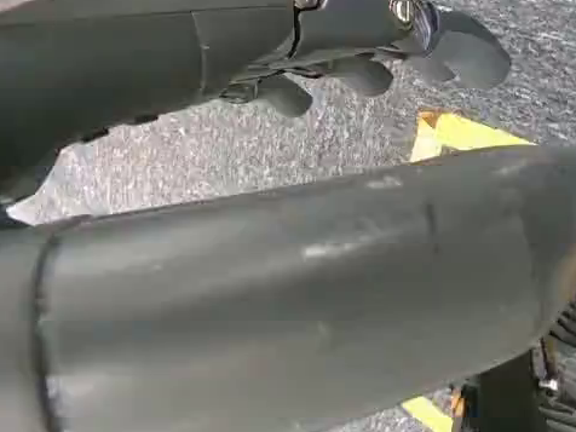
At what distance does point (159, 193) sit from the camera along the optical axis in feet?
4.322

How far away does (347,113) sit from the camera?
82.9cm

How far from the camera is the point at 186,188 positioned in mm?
1222

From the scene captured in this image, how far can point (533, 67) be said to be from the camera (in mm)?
604

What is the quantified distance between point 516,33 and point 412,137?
205 millimetres

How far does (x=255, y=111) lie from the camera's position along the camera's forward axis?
989 mm

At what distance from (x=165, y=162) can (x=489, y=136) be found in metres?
0.817

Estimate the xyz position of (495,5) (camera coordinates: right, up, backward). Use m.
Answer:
(0.258, 0.262, -0.621)

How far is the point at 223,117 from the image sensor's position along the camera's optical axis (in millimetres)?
1070

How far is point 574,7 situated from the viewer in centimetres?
55.5

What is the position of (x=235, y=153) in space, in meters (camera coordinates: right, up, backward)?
(-0.101, 0.126, -1.065)

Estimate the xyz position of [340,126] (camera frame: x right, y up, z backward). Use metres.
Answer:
(0.087, 0.145, -0.846)

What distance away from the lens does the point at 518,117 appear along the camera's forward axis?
2.072ft

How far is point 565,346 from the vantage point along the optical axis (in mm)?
648
